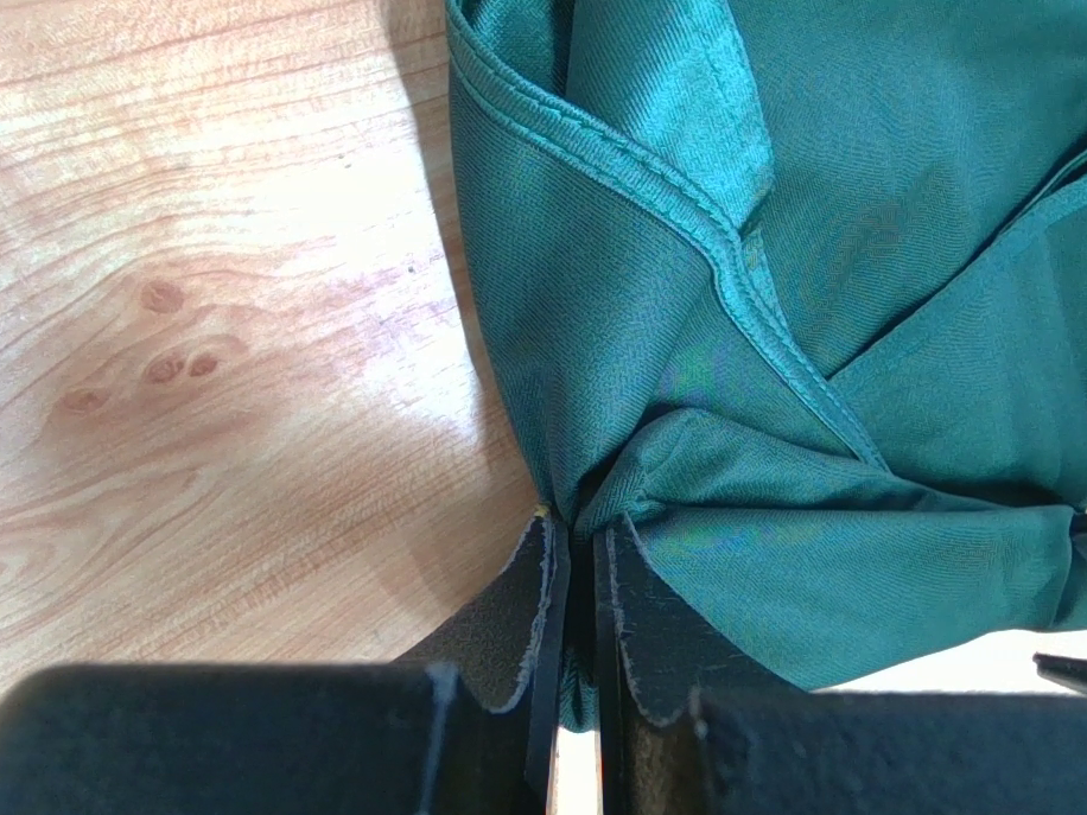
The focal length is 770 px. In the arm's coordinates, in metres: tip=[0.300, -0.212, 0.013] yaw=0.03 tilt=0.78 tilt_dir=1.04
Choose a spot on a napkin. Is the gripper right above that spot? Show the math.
Napkin: at (815, 317)
Going straight down, the gripper lands at: (567, 517)
Gap right in the image ≈ 0.063 m
Gap up in the image ≈ 0.038 m
Image right, in the arm's axes = (cos(yaw), sin(yaw)) = (cos(0.03), sin(0.03)) = (1.000, 0.030)
Image up, in the arm's axes = (-sin(yaw), cos(yaw)) = (-0.030, 1.000)
Move = gap right × image right + gap up × image up = 0.063 × (1.000, 0.030) + 0.038 × (-0.030, 1.000) = (0.062, 0.040) m
New position = tip + move = (0.300, -0.212) + (0.062, 0.040) = (0.362, -0.172) m
Length of the move = √(0.062² + 0.040²) = 0.074 m
Lined up (within 0.02 m)? 0.074 ≥ 0.02, so no
